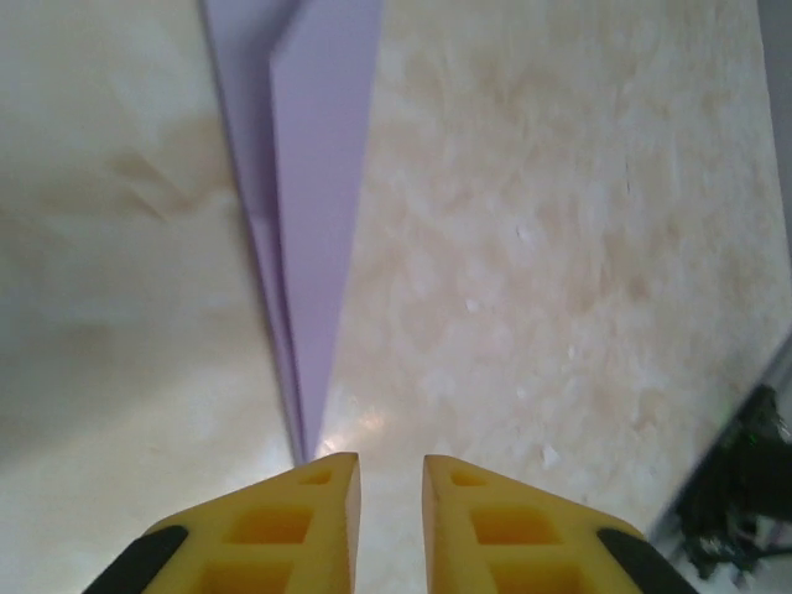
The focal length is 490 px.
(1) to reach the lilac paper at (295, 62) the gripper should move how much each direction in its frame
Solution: 3.2 centimeters left / 7.3 centimeters up / 10.8 centimeters forward
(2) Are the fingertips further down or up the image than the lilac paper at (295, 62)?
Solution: down
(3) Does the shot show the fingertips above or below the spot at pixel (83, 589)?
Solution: above
